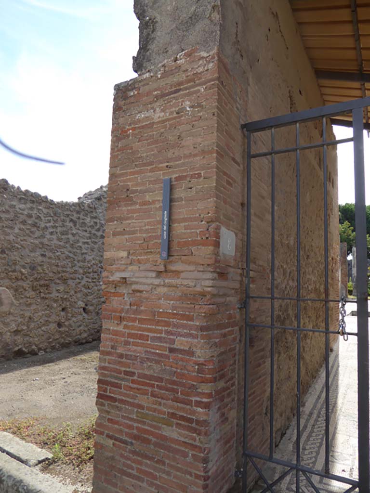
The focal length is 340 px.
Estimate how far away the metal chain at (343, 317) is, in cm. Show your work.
Endpoints: (342, 296), (344, 341)
Actual size ≈ 34.4 cm
Size in pixels = √((344 − 342)² + (341 − 296)²) = 45 px
Distance = focal length × actual size ÷ size in pixels = 340 × 34.4 ÷ 45 = 259.9 cm
